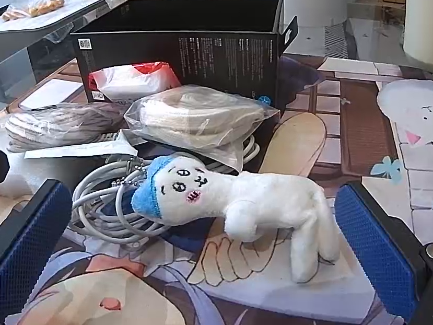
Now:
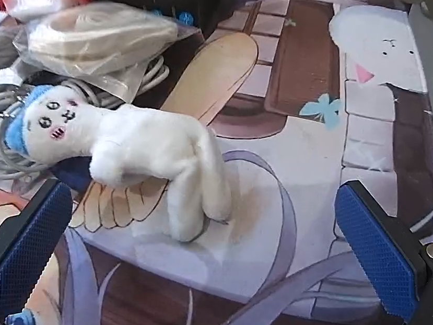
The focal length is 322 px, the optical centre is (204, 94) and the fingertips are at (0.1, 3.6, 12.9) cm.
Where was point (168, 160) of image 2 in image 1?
[297, 211]
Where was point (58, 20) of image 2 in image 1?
[167, 98]
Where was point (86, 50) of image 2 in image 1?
[206, 125]
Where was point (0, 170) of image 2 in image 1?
[117, 234]
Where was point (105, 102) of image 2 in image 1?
[217, 172]
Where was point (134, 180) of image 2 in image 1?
[260, 234]
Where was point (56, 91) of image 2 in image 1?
[180, 160]
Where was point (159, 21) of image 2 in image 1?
[248, 103]
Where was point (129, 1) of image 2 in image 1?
[212, 85]
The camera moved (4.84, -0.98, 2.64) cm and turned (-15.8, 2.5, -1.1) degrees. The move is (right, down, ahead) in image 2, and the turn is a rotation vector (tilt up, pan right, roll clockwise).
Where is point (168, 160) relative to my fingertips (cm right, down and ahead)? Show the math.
Match in image 1: (297, 211)
Lens distortion: large, but it mostly cancels out here
With the camera's turn undone = (297, 211) rotated by (15.8, -2.5, 1.1) degrees = (276, 118)
Disparity in x = 276 - 168 = 108 px
Pixels from centre = 276 - 204 = 72 px
Depth = (focal length * move right - pixels from centre * move ahead) / disparity = (322 * 4.84 - 72 * 2.64) / 108 = (1558.48 - 190.08) / 108 = 1368.4 / 108 = 12.7 cm
Right of the camera = (x - centre x) * depth / focal length = (168 - 204) * 12.7 / 322 = -1.4 cm
Down from the camera = (y - centre y) * depth / focal length = (160 - 94) * 12.7 / 322 = 2.6 cm
From the fingertips = (right, down, depth) - fingertips = (-1.4, 2.6, 12.7) - (0.1, 3.6, 12.9) = (-1.5, -1.0, -0.2) cm
Between the fingers? maybe
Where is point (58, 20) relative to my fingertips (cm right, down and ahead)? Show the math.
Match in image 1: (167, 98)
Lens distortion: too large to triangulate
Depth ≈ 15.7 cm
Right of the camera ≈ -7.8 cm
Down from the camera ≈ -4.0 cm
From the fingertips = (right, down, depth) - fingertips = (-7.8, -4.0, 15.7) - (0.1, 3.6, 12.9) = (-7.9, -7.6, 2.8) cm
Between the fingers? no
